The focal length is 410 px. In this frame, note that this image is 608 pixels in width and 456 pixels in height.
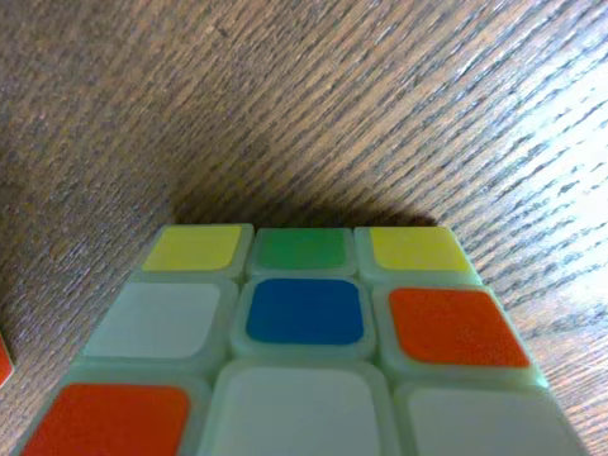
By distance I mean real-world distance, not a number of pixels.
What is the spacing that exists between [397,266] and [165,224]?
4.7 centimetres

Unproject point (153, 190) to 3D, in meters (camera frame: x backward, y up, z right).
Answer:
(-0.080, 0.007, -0.030)

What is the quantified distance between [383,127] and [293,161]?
0.02 metres

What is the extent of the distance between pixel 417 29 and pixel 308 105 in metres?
0.02

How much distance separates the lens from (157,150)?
0.08 meters

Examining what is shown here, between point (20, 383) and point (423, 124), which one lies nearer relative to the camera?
point (423, 124)

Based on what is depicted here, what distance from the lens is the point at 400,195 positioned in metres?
0.08

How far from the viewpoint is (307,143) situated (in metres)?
0.07

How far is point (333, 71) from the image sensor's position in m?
0.07

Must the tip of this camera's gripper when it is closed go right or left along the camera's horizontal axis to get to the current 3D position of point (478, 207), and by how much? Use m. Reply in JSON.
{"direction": "right", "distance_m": 0.036}

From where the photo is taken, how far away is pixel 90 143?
0.08 meters

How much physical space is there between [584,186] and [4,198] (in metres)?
0.11

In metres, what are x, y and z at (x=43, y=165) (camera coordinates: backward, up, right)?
(-0.078, 0.012, -0.051)

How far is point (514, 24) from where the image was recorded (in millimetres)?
65

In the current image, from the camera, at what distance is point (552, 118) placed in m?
0.07

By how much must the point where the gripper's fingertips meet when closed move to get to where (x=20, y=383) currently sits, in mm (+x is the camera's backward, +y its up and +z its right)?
(-12, -7, -72)

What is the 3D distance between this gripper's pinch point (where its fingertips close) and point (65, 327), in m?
0.06

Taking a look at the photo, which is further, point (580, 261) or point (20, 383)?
point (20, 383)

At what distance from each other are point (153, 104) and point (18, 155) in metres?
0.03

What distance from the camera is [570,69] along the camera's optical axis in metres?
0.07

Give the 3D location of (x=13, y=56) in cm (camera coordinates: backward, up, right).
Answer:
(-7.0, 3.0, -5.1)

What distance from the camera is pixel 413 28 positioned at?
2.57 inches

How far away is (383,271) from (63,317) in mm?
76

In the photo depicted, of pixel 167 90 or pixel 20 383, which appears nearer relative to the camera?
pixel 167 90
